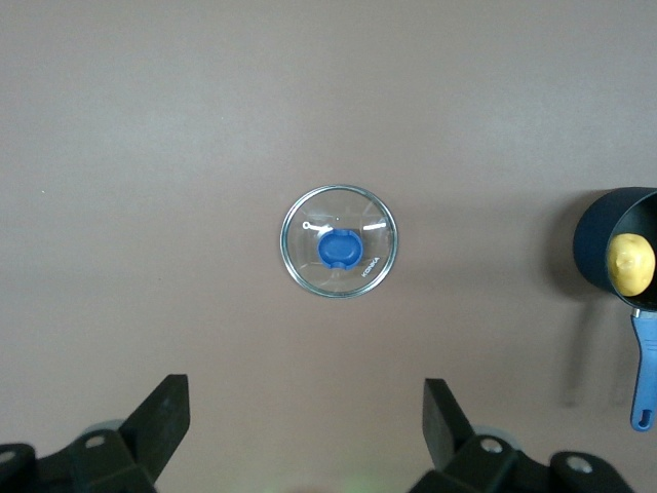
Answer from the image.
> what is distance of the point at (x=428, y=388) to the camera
14.1 centimetres
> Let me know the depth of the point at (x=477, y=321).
62.2 centimetres
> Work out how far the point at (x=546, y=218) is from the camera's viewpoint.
58.9 centimetres
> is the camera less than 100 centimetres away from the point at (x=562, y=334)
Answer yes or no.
Yes
